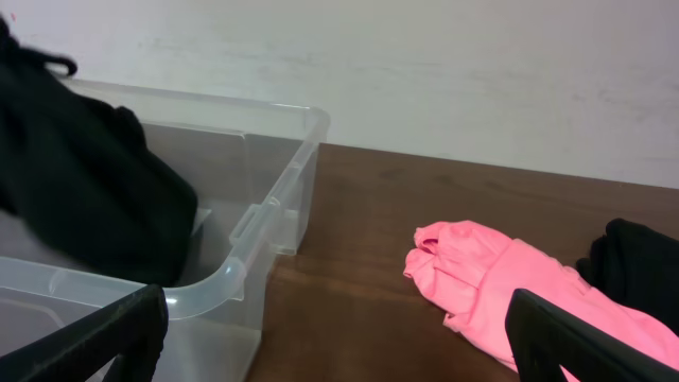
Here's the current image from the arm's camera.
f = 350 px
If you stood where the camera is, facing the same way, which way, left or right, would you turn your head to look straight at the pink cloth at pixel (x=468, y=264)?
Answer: right
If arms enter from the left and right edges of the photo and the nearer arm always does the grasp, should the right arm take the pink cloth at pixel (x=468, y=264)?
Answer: yes
